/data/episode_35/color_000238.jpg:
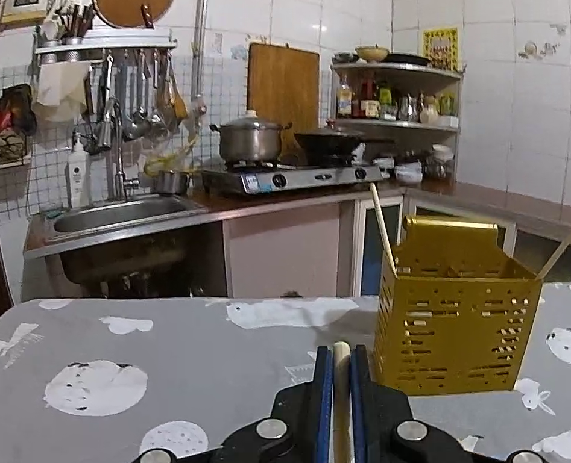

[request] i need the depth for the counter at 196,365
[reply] Approximately 38.7 centimeters.
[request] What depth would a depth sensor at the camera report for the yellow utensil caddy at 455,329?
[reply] Approximately 31.1 centimeters.
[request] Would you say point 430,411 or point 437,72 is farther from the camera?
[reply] Point 437,72.
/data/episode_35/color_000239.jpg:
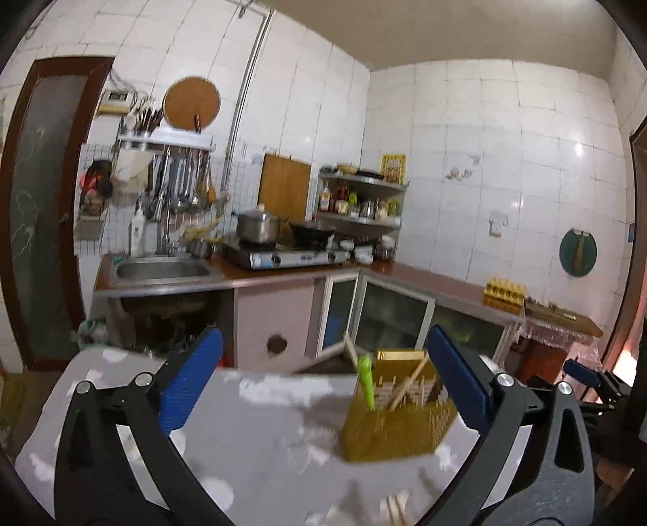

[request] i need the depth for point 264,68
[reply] Approximately 139.0 centimeters.
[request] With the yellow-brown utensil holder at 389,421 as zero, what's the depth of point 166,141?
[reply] Approximately 77.1 centimeters.
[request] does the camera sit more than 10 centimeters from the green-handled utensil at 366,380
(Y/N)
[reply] Y.
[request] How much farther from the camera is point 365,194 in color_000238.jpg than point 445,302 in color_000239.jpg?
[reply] 23.4 centimeters.
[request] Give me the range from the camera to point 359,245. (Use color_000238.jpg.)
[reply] Approximately 157.0 centimeters.
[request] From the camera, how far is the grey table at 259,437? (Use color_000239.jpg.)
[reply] Approximately 30.5 centimeters.
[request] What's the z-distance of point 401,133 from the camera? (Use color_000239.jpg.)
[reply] Approximately 202.6 centimeters.
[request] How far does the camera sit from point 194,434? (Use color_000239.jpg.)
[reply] Approximately 27.3 centimeters.
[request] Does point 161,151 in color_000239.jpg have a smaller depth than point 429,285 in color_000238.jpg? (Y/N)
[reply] N.
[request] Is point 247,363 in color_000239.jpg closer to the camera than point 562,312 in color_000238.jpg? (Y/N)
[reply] N.
